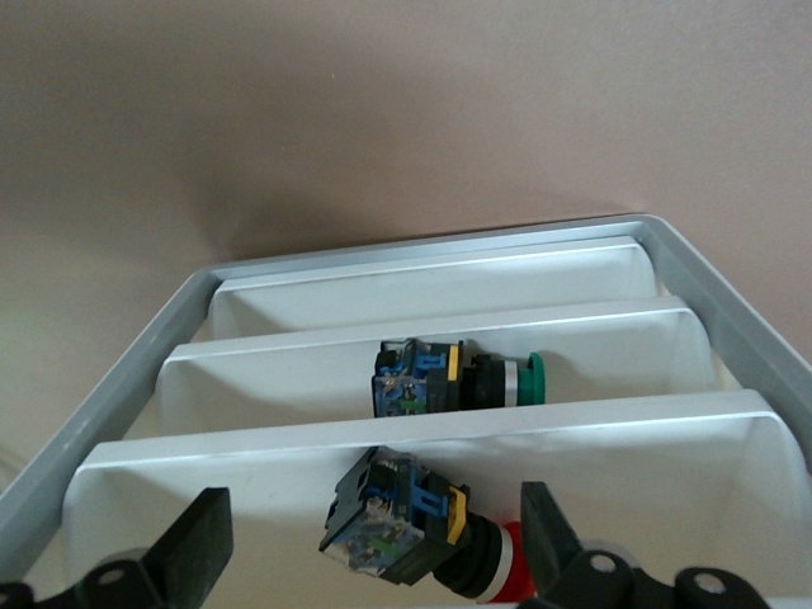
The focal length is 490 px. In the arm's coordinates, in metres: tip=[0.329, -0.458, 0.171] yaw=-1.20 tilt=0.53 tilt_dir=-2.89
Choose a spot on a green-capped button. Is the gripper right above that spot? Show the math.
Green-capped button: pixel (463, 378)
Spot straight below the gripper: (379, 495)
Gap right in the picture ≈ 0.030 m
Gap up in the picture ≈ -0.004 m
Picture right, in the arm's axes = (cos(yaw), sin(yaw)) = (cos(-1.20), sin(-1.20)) = (0.362, -0.932)
Picture up, in the arm's axes = (-sin(yaw), cos(yaw)) = (0.932, 0.362)
Move = gap right × picture right + gap up × picture up = 0.030 × (0.362, -0.932) + (-0.004) × (0.932, 0.362) = (0.007, -0.029) m
Goal = tip + move = (0.329, -0.458) + (0.007, -0.029) = (0.336, -0.487) m
Length of the move = √(0.007² + (-0.029)²) = 0.030 m
Lined up (within 0.02 m)? 0.030 ≥ 0.02, so no
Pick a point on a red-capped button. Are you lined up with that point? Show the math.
Red-capped button: pixel (420, 528)
Spot straight below the gripper: (379, 495)
Gap right in the picture ≈ 0.015 m
Gap up in the picture ≈ -0.007 m
Picture right, in the arm's axes = (cos(yaw), sin(yaw)) = (cos(-1.20), sin(-1.20)) = (0.362, -0.932)
Picture up, in the arm's axes = (-sin(yaw), cos(yaw)) = (0.932, 0.362)
Move = gap right × picture right + gap up × picture up = 0.015 × (0.362, -0.932) + (-0.007) × (0.932, 0.362) = (-0.001, -0.017) m
Goal = tip + move = (0.329, -0.458) + (-0.001, -0.017) = (0.328, -0.475) m
Length of the move = √((-0.001)² + (-0.017)²) = 0.017 m
Lined up (within 0.02 m)? 0.017 < 0.02, so yes
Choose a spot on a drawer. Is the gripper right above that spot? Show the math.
Drawer: pixel (140, 501)
Spot straight below the gripper: (379, 495)
Gap right in the picture ≈ -0.098 m
Gap up in the picture ≈ -0.026 m
Picture right, in the arm's axes = (cos(yaw), sin(yaw)) = (cos(-1.20), sin(-1.20)) = (0.362, -0.932)
Picture up, in the arm's axes = (-sin(yaw), cos(yaw)) = (0.932, 0.362)
Move = gap right × picture right + gap up × picture up = -0.098 × (0.362, -0.932) + (-0.026) × (0.932, 0.362) = (-0.060, 0.082) m
Goal = tip + move = (0.329, -0.458) + (-0.060, 0.082) = (0.269, -0.376) m
Length of the move = √((-0.060)² + 0.082²) = 0.102 m
Lined up (within 0.02 m)? 0.102 ≥ 0.02, so no
